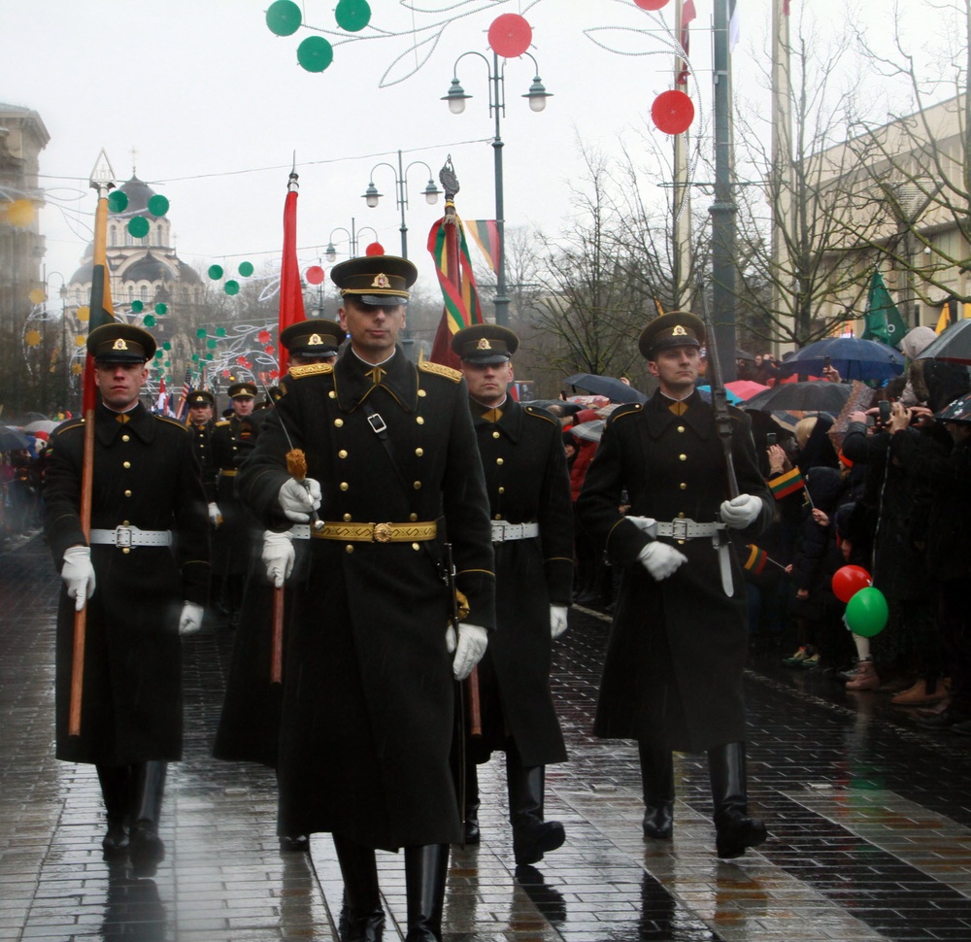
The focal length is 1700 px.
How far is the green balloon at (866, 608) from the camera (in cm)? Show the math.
Edge pixels: (867, 586), (867, 638)
Actual span ≈ 30.8 cm
Span in the image = 638 - 586 = 52 px
Depth = focal length × actual span / span in the image = 1700 × 30.8 / 52 = 1006.9 cm
